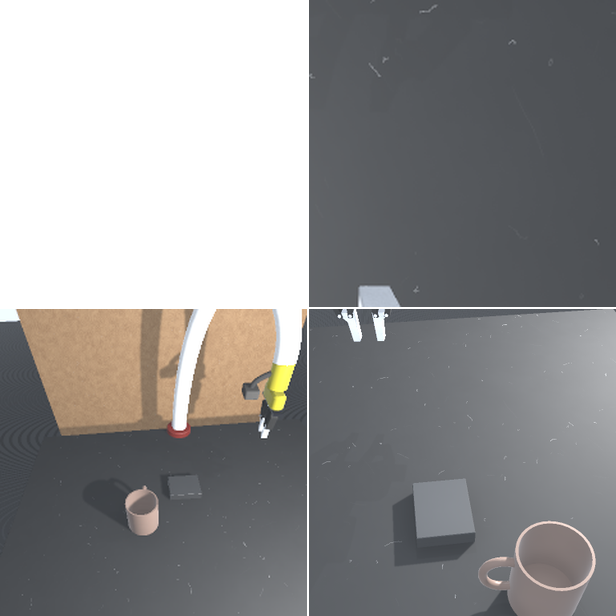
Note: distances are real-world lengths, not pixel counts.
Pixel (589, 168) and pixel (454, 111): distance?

9.4 centimeters.

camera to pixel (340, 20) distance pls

22.8 centimeters.

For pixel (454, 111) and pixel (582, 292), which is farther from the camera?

Pixel (582, 292).

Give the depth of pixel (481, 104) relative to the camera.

26.2 centimeters.

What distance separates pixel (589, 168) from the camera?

28.8 centimeters.

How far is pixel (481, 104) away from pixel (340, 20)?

10.5 centimeters.

